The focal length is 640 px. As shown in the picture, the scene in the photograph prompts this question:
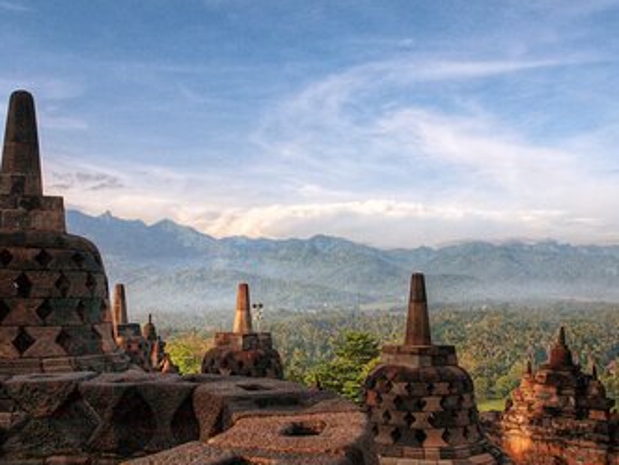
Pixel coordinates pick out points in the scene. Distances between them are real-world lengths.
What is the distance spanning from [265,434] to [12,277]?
353cm

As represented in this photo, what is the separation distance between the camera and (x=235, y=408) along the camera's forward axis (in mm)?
3208

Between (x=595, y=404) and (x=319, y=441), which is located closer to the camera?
(x=319, y=441)

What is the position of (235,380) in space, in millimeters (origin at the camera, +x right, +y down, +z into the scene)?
(-488, 959, 4142)

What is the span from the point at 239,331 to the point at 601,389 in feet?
27.2

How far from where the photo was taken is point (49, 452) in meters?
3.74

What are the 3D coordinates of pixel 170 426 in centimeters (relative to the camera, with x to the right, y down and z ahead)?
(-83, 115, 373)

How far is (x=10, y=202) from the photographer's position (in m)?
5.76

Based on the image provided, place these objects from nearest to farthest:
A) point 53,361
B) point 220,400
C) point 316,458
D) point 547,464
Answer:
point 316,458 < point 220,400 < point 53,361 < point 547,464

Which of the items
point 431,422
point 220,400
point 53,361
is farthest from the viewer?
point 431,422

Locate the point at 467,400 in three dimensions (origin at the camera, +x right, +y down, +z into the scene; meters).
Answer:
(2.37, 2.57, 10.04)

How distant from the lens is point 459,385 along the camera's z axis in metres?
10.0

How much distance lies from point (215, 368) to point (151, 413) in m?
11.1

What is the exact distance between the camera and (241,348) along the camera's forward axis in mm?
14756

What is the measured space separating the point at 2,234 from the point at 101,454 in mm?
2467

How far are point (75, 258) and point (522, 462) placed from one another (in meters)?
11.5

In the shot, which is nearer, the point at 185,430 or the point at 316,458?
the point at 316,458

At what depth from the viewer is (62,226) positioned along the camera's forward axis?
5951 mm

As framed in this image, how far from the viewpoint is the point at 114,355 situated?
5708mm

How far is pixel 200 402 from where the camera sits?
143 inches

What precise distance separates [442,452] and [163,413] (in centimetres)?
678

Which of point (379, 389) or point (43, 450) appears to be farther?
point (379, 389)
